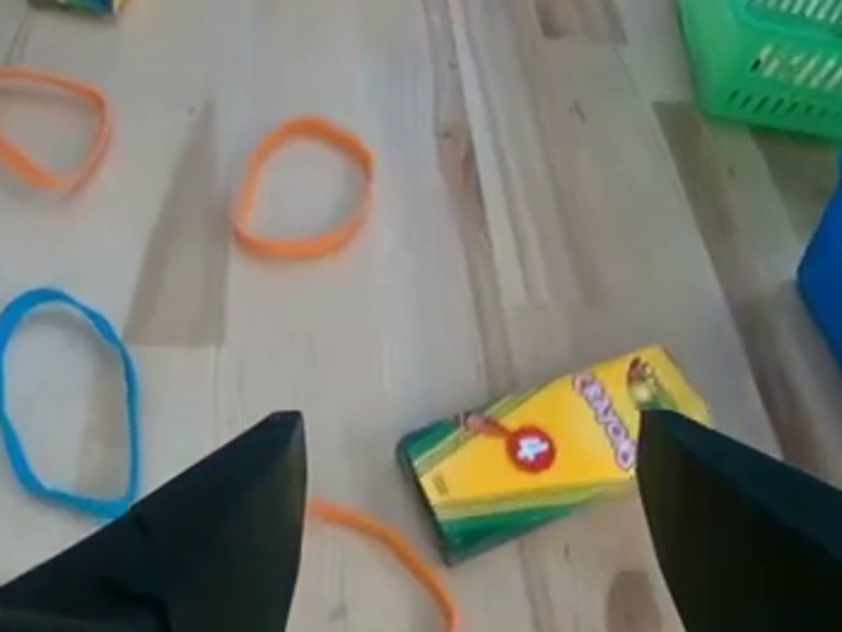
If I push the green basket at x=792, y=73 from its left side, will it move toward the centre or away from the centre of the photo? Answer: away from the centre
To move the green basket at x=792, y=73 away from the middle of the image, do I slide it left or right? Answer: right
